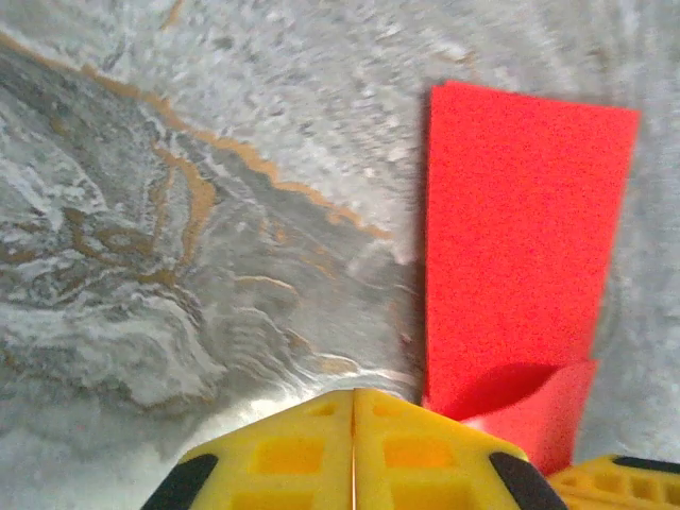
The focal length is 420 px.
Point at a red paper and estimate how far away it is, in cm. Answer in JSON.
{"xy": [527, 175], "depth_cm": 12.9}
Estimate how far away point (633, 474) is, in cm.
17.0
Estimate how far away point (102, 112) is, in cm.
6.9
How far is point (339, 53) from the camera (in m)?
0.089
